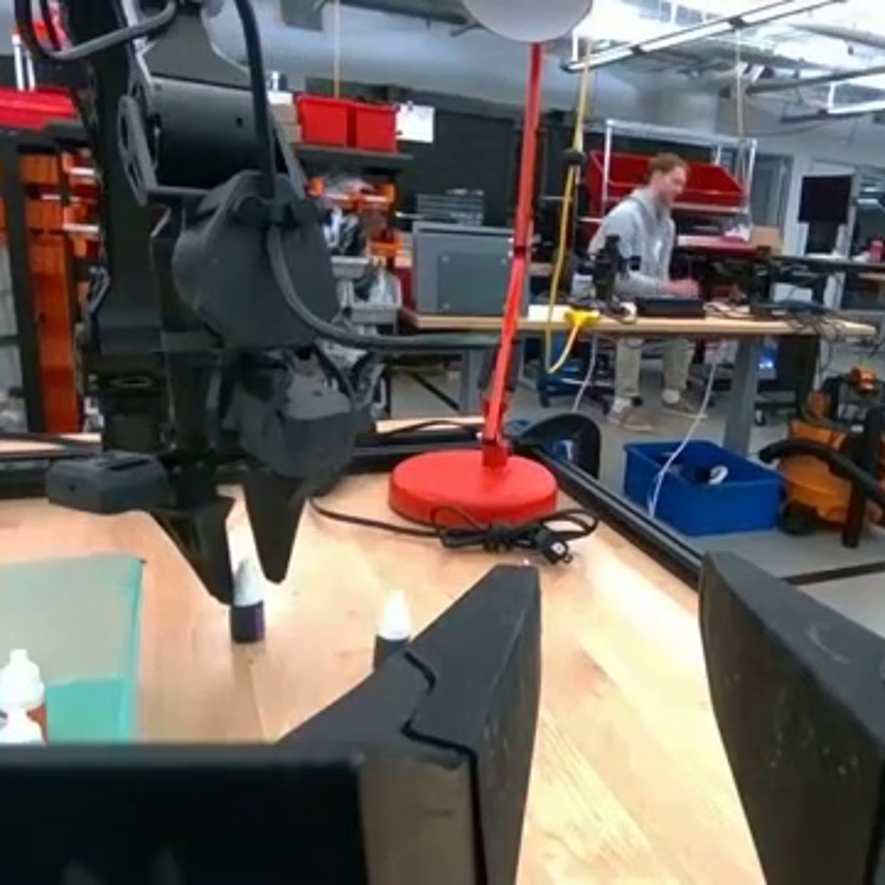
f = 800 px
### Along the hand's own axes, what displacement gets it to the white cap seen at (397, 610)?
9.2 cm to the left / 18.1 cm down / 28.0 cm forward

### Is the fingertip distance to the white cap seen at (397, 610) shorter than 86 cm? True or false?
true

